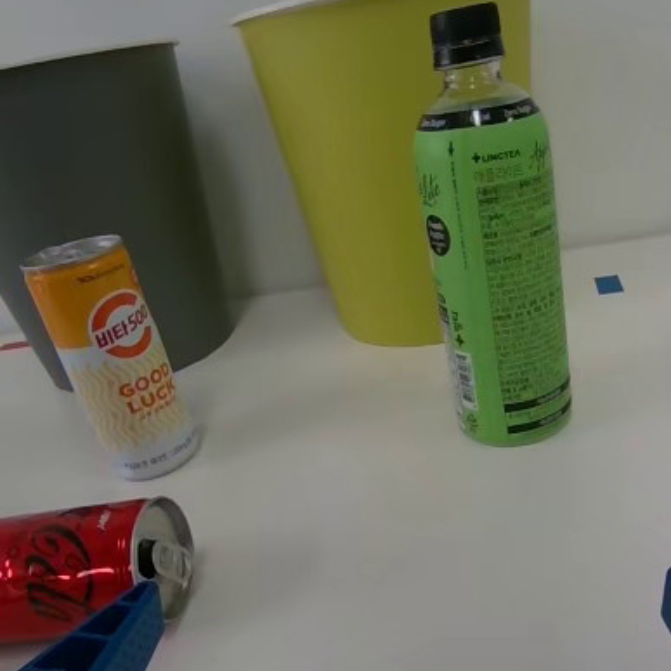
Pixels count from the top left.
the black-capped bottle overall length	20.5 cm
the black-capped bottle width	5.9 cm
